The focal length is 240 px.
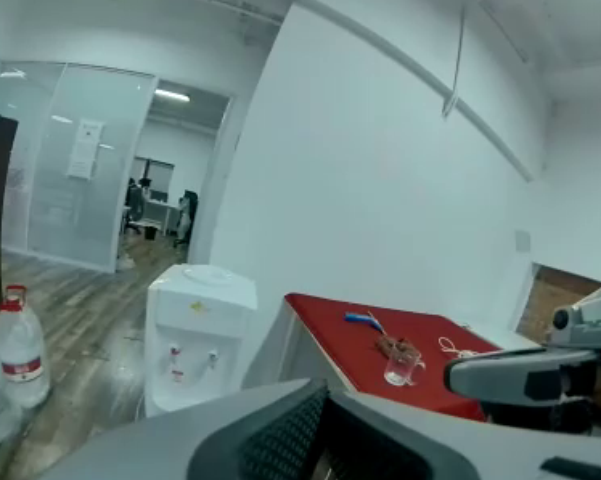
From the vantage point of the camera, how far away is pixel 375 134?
1.182 m

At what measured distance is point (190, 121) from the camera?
463.9 centimetres

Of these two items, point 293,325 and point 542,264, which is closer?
point 293,325

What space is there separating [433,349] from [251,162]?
110.5cm

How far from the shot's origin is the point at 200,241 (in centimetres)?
293.1

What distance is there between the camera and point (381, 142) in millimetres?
1197

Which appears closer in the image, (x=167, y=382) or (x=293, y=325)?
(x=167, y=382)

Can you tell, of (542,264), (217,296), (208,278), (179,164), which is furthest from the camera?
(179,164)

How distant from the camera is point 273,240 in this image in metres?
1.105

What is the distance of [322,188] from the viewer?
114.1 cm

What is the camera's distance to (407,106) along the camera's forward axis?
1217mm

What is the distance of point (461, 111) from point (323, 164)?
1.091 m

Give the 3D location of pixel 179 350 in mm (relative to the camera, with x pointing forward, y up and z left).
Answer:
(599, -298, 345)

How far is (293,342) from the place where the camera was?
1.143 m

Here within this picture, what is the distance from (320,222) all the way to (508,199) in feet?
5.507

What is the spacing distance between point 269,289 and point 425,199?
101.7 centimetres

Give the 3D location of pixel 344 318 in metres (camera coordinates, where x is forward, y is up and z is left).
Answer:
(0.972, -0.332, -0.186)

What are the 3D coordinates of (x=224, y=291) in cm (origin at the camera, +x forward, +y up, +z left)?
(67.0, -14.3, 22.0)

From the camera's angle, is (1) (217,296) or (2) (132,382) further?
(2) (132,382)

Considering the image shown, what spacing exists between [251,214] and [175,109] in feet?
14.750

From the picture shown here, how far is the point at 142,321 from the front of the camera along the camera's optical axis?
5.897 ft

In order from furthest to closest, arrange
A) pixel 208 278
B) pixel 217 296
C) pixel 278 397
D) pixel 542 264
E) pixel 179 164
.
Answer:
pixel 179 164, pixel 542 264, pixel 208 278, pixel 217 296, pixel 278 397

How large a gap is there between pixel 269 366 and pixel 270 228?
72.5 centimetres
